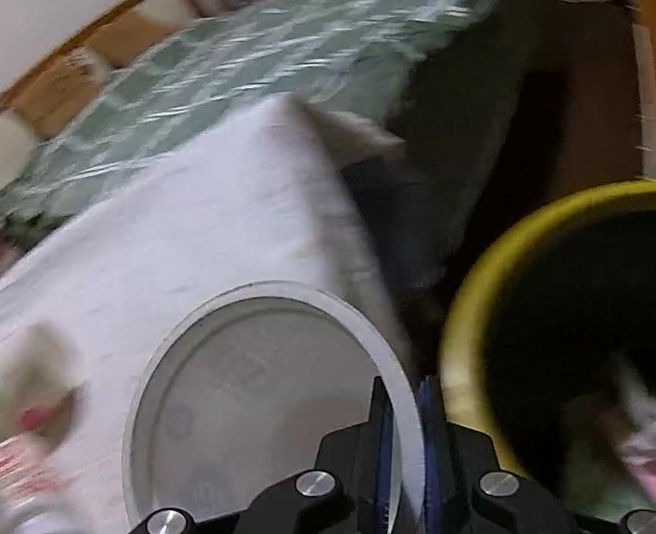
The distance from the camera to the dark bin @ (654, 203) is 24.6 centimeters.
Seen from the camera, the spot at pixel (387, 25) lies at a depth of 101.6 centimeters.
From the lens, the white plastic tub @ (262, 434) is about 14.3 centimeters away.
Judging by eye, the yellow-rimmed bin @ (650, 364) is 30.2 centimeters from the camera.
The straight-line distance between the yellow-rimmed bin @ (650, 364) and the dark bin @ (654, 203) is 13.9 centimeters.
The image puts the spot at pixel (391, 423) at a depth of 10.6 centimeters.
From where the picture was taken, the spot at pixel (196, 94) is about 143.4 centimeters away.
